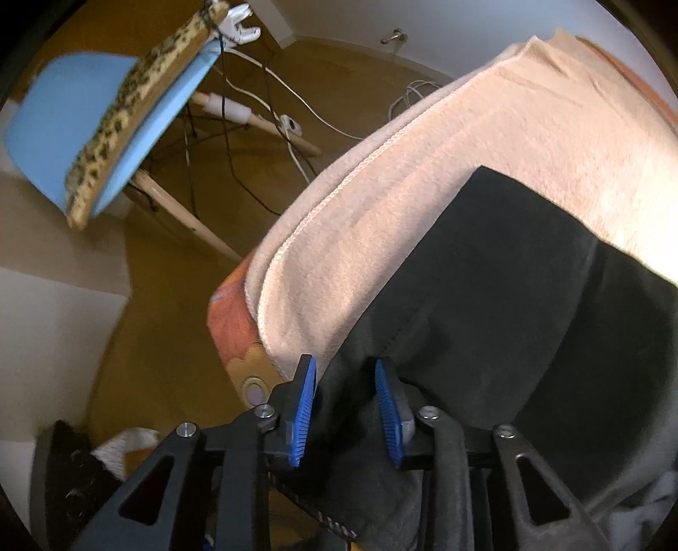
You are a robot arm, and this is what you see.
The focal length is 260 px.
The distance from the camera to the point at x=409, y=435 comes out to 69 mm.
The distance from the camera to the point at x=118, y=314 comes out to 846 mm.
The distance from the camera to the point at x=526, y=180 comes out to 116 mm.
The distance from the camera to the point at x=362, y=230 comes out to 137 mm.
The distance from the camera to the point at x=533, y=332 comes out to 99 mm.
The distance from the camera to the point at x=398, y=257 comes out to 130 mm.
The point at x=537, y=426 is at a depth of 89 mm.
